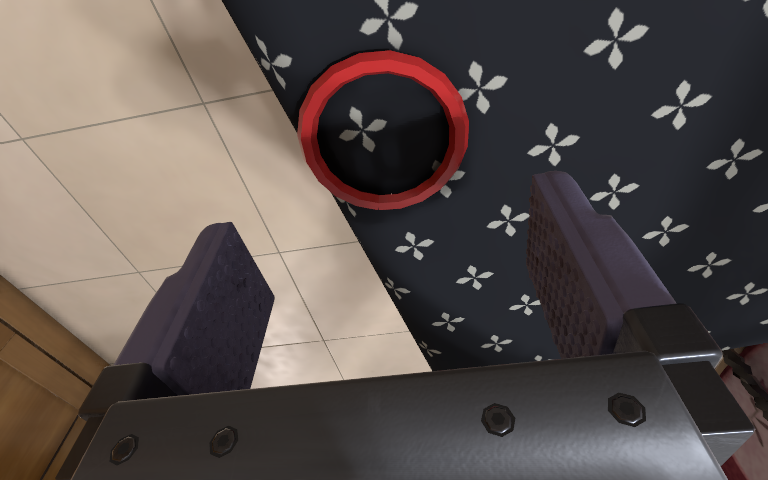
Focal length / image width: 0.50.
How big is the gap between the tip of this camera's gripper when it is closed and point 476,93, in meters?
0.074

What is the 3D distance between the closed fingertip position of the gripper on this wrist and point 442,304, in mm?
125

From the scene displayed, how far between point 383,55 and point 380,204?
0.215 feet

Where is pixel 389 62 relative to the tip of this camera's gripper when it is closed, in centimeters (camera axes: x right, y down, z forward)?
(0.1, -6.5, 1.1)

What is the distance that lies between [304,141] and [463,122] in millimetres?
65

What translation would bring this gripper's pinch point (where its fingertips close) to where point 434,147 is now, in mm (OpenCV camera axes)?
(21, -42, 42)

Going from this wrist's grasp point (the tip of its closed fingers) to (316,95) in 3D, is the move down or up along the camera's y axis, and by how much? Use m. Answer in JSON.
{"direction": "up", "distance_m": 0.056}

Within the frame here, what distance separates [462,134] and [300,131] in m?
0.066

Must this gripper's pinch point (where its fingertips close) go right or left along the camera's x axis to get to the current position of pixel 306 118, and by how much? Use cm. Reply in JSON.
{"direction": "left", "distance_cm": 3.1}

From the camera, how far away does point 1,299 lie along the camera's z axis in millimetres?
880

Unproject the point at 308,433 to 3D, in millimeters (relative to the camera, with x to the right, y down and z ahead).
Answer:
(-12, 30, 62)

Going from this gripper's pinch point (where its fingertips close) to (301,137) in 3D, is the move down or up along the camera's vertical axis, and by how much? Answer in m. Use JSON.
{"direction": "up", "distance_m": 0.043}

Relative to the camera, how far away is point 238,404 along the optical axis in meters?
0.068

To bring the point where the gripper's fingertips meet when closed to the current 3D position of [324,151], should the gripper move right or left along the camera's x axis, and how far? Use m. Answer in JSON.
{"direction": "left", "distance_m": 0.028}

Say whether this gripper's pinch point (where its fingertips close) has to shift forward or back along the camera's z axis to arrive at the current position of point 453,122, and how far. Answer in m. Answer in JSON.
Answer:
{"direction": "forward", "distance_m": 0.026}

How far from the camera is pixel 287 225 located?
789 millimetres

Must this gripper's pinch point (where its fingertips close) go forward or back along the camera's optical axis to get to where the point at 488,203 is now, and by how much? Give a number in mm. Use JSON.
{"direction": "forward", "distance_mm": 62}

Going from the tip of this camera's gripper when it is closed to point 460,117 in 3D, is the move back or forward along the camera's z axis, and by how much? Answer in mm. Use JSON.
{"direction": "forward", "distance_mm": 25}

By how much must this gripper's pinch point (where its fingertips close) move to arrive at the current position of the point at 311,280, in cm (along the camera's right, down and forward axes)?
(-16.5, 9.1, 76.5)

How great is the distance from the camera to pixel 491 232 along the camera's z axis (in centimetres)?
20.6
